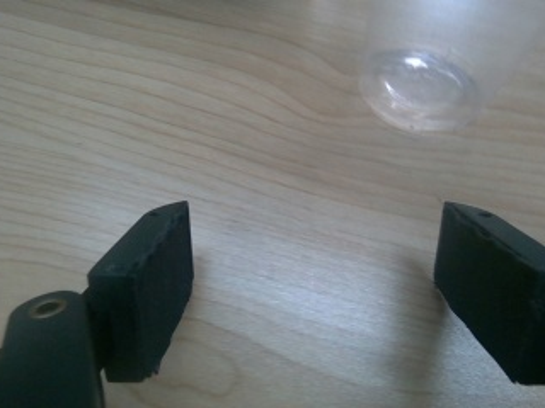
### Determine whether the surface at (246, 106) or the surface at (503, 296) is closer to the camera.
A: the surface at (246, 106) B: the surface at (503, 296)
B: the surface at (503, 296)

### Measure the surface at (65, 371) to the cup at (419, 85), straight line.
A: 0.139 m B: 0.081 m
A: 0.139 m

### Estimate the real-world distance between the surface at (348, 276) and the surface at (542, 249).
A: 0.028 m B: 0.051 m C: 0.016 m D: 0.092 m
B: 0.051 m

### Report the depth value at the cup at (419, 85).
A: 0.054 m B: 0.086 m C: 0.221 m D: 0.138 m
D: 0.138 m

### So how far away from us is the surface at (542, 249) in this picture?
A: 0.035 m B: 0.067 m
B: 0.067 m

### closer one? the surface at (65, 371) / the surface at (152, 116)
A: the surface at (65, 371) B: the surface at (152, 116)
A: the surface at (65, 371)

### distance from camera to the surface at (315, 53)?
A: 0.157 m B: 0.294 m
A: 0.157 m

